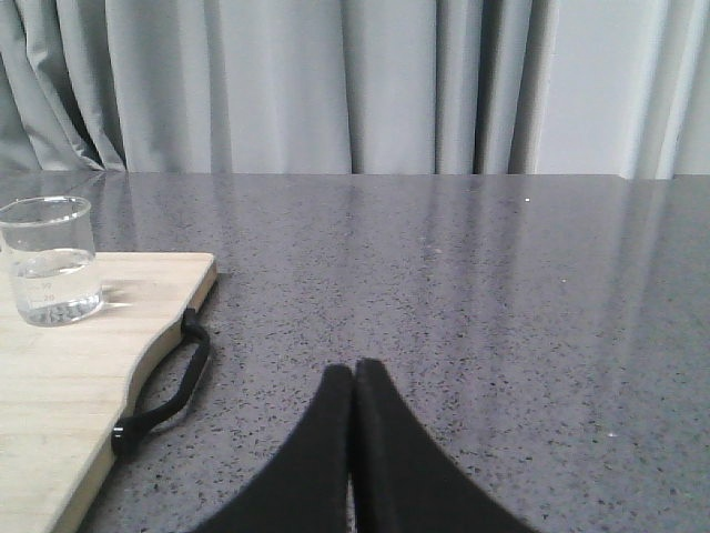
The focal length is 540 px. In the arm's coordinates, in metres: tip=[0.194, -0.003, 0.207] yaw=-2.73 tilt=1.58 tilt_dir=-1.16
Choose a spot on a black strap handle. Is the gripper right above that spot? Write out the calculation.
Black strap handle: at (129, 432)
Spot straight below the gripper: below the picture
Offset right in the picture ≈ -0.099 m
Offset up in the picture ≈ 0.093 m
Picture right, in the arm's axes = (cos(yaw), sin(yaw)) = (cos(-2.73), sin(-2.73)) = (-0.916, -0.400)
Picture up, in the arm's axes = (-sin(yaw), cos(yaw)) = (0.400, -0.916)
Move = offset right × picture right + offset up × picture up = -0.099 × (-0.916, -0.400) + 0.093 × (0.400, -0.916) = (0.128, -0.046) m
Goal = tip + move = (0.194, -0.003) + (0.128, -0.046) = (0.322, -0.049) m
Length of the move = √(0.128² + (-0.046)²) = 0.136 m
Lined up (within 0.02 m)? 0.136 ≥ 0.02, so no
